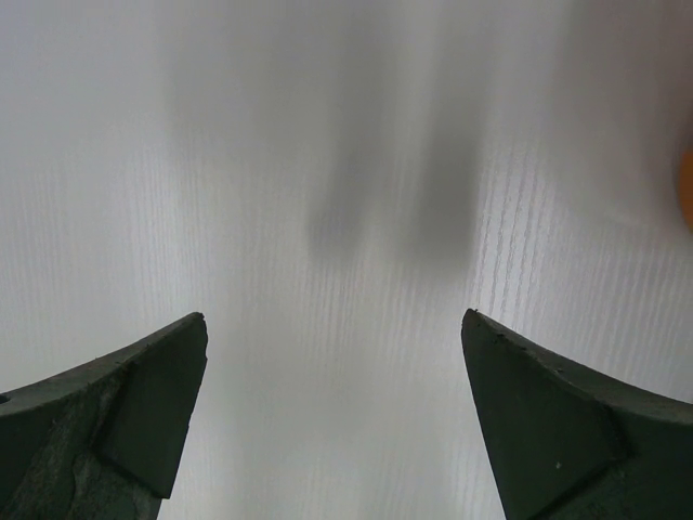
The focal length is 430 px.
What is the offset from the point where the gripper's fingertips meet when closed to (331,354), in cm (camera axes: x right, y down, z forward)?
(-0.5, 3.2, 9.2)

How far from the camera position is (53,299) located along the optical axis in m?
0.264

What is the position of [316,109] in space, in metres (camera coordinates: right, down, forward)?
(-0.014, -0.074, 0.204)

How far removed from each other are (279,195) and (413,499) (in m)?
0.202

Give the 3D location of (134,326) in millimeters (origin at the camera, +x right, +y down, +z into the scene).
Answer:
(-130, 39, 259)

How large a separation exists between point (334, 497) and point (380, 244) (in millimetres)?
171

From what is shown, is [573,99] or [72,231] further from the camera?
[72,231]

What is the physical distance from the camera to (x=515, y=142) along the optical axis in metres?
0.193

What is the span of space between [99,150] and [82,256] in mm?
65

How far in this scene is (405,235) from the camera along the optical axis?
21.5 centimetres

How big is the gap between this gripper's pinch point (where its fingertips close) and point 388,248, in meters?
0.079

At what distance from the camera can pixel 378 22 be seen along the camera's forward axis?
18.9cm

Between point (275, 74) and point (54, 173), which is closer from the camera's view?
point (275, 74)

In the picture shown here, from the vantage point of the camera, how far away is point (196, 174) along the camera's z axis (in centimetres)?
22.4

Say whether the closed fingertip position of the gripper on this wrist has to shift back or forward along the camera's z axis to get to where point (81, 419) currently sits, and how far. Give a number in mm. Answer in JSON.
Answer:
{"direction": "back", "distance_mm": 74}

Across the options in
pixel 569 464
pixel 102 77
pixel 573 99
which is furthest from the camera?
pixel 102 77

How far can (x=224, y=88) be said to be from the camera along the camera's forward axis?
0.685 feet

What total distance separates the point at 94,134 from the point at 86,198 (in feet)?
0.121

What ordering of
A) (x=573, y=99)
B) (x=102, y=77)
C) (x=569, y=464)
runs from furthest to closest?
(x=102, y=77), (x=573, y=99), (x=569, y=464)

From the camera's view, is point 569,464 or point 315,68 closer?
point 569,464

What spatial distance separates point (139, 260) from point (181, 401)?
14.8 centimetres

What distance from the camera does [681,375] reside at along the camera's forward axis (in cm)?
21.1

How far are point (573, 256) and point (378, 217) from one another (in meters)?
0.096

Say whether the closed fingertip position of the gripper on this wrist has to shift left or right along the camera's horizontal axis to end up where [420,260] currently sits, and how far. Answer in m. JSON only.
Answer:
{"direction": "right", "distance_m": 0.042}

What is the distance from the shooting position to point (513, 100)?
18.9 centimetres

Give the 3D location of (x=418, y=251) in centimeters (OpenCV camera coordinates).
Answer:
(3.7, -0.6, 21.6)

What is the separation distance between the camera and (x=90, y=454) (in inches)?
3.07
